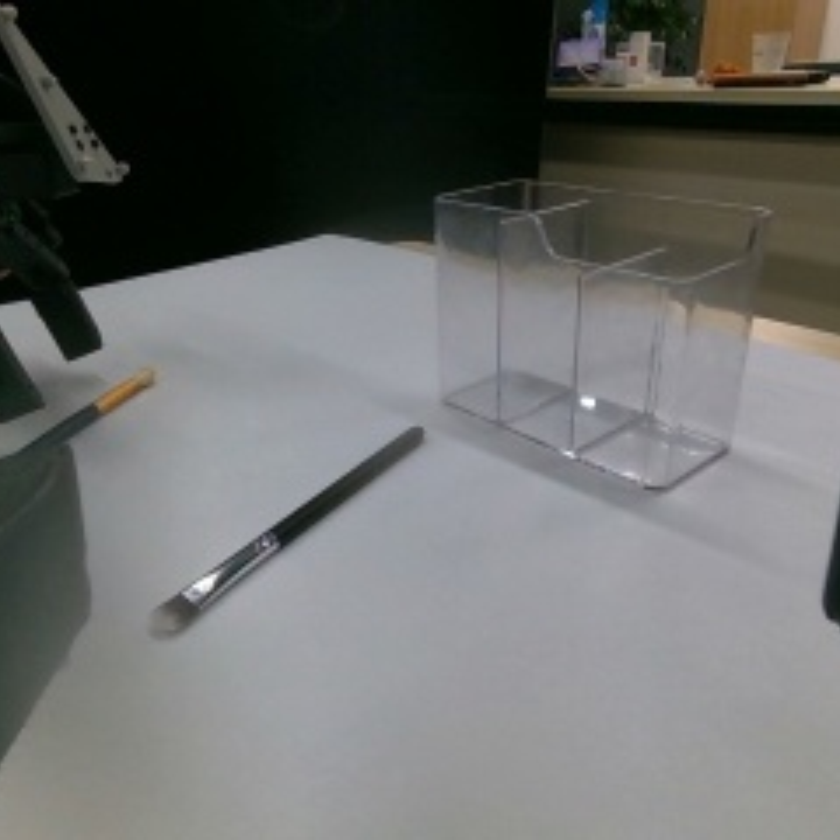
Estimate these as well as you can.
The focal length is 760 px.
What's the depth of the gold-banded brush in this frame?
=> 38.9 cm
Could a parallel gripper set to 29 cm close around the organizer? (Y/N)
=> Y
how far is it the organizer near (596, 323) to the gold-banded brush near (110, 397)
=> 24.5 cm
